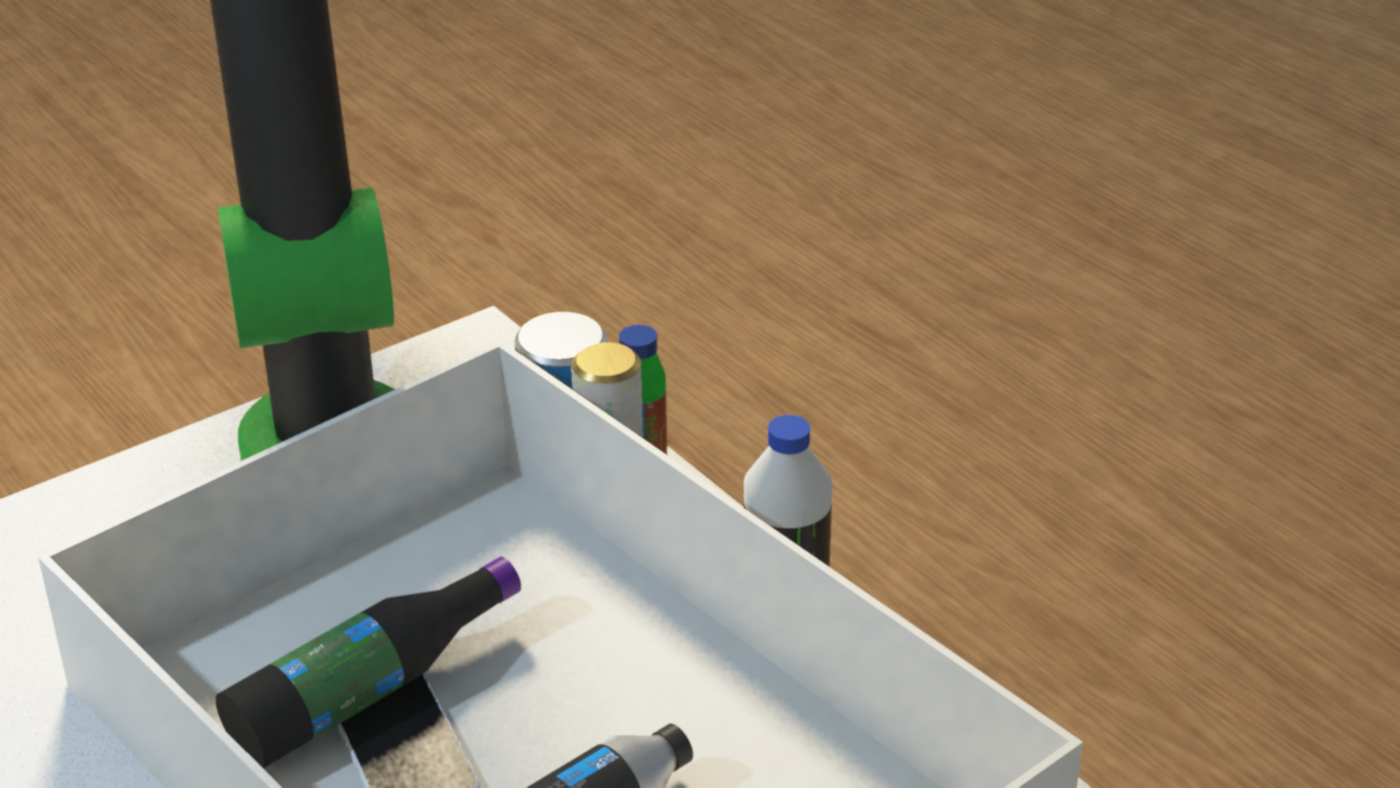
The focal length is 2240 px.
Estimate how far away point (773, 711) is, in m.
1.588
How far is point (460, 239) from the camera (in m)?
3.830
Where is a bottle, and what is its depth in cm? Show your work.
Pixel: (355, 663)
Edge pixels: (351, 618), (394, 690)
Apparent span = √((394 − 351)² + (690 − 618)²) = 84 px
True span ≈ 5.9 cm
Distance from the camera = focal length × true span ÷ apparent span = 2240 × 5.9 ÷ 84 = 157.3 cm
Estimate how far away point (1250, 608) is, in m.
3.032
